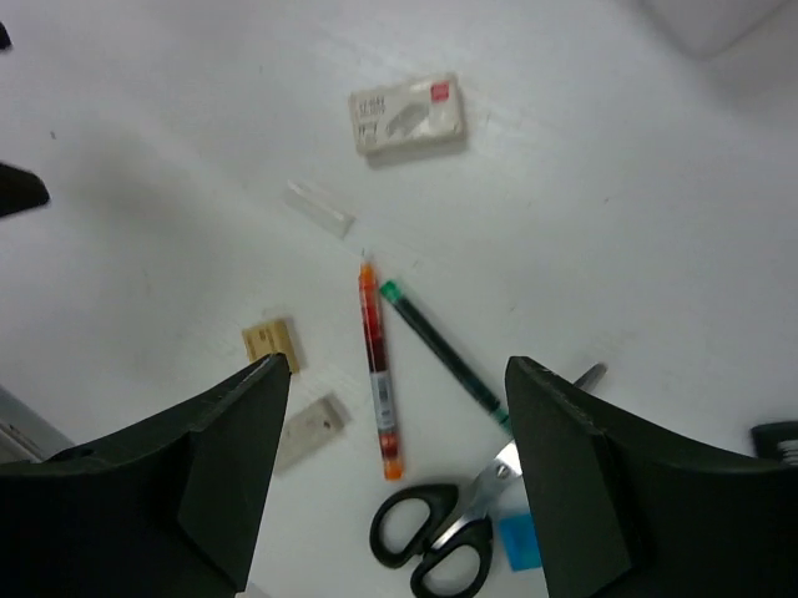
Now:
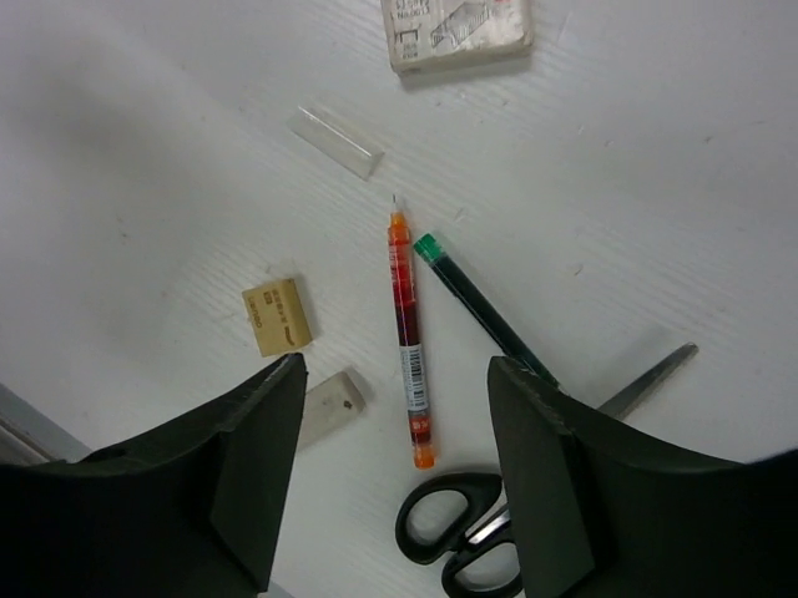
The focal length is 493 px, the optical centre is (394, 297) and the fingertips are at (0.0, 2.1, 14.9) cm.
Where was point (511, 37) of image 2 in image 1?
[447, 127]
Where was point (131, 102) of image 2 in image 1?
[160, 180]
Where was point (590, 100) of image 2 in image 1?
[513, 172]
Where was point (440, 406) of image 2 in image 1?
[405, 426]
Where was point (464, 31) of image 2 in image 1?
[411, 124]
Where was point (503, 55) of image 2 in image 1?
[442, 140]
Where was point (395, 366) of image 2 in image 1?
[367, 391]
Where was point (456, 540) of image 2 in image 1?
[421, 545]
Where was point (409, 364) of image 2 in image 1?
[377, 388]
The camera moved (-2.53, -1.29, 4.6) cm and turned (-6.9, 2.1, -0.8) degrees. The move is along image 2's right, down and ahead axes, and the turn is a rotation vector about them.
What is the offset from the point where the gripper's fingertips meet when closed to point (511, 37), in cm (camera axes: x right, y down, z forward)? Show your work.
Same point in image 1: (447, 127)
Lens distortion: small
Without the rotation = (447, 127) rotated by (6.9, -2.1, 0.8) degrees = (434, 59)
Disparity in x = 434 - 511 = -77 px
Pixels from centre = 434 - 394 = 40 px
Depth = (focal length × move right - pixels from centre × move ahead) / disparity = (493 × (-2.53) - 40 × 4.6) / (-77) = (-1247.29 - 184) / (-77) = -1431.29 / (-77) = 18.6 cm
Right of the camera = (x - centre x) × depth / focal length = (511 - 394) × 18.6 / 493 = 4.4 cm
Down from the camera = (y - centre y) × depth / focal length = (37 - 297) × 18.6 / 493 = -9.8 cm
From the fingertips = (right, down, depth) - fingertips = (4.4, -9.8, 18.6) - (0.0, 2.1, 14.9) = (4.4, -11.9, 3.7) cm
Would the fingertips close on that exact spot? no
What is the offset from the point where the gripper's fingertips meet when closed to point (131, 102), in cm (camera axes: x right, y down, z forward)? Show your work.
Same point in image 1: (160, 180)
Lens distortion: small
Without the rotation = (160, 180) rotated by (6.9, -2.1, 0.8) degrees = (130, 109)
Disparity in y = 109 - 102 = 7 px, too small to triangulate
Estimated depth ≈ 23.5 cm
Right of the camera ≈ -12.7 cm
Down from the camera ≈ -9.4 cm
From the fingertips = (right, down, depth) - fingertips = (-12.7, -9.4, 23.5) - (0.0, 2.1, 14.9) = (-12.7, -11.5, 8.6) cm
Would the fingertips close on that exact spot? no
